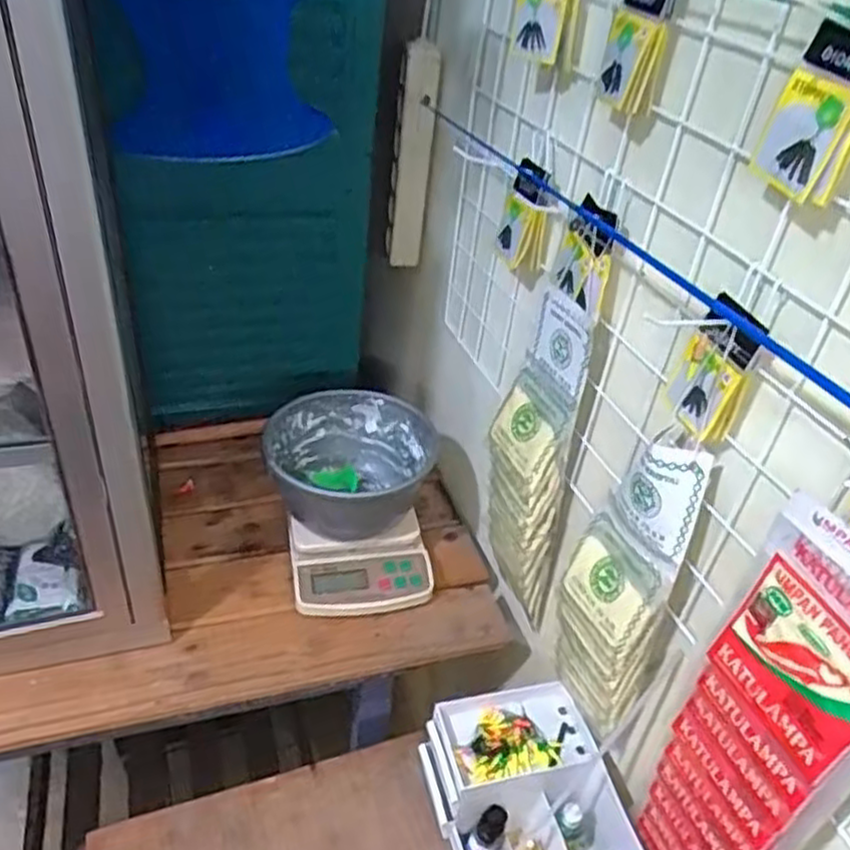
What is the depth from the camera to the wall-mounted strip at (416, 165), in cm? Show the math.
Opposite edges: (424, 36), (399, 267)
Actual size across the line of sight ≈ 27.2 cm
Size in pixels = √((424 - 399)² + (267 - 36)²) = 232 px
Focal length ≈ 760 px
Depth = focal length · actual size / size in pixels = 760 · 27.2 / 232 = 89.1 cm
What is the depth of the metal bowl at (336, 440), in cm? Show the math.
Opposite edges: (263, 457), (437, 457)
Actual size across the line of sight ≈ 20.4 cm
Size in pixels = 437 - 263 = 174 px
Depth = focal length · actual size / size in pixels = 760 · 20.4 / 174 = 89.1 cm
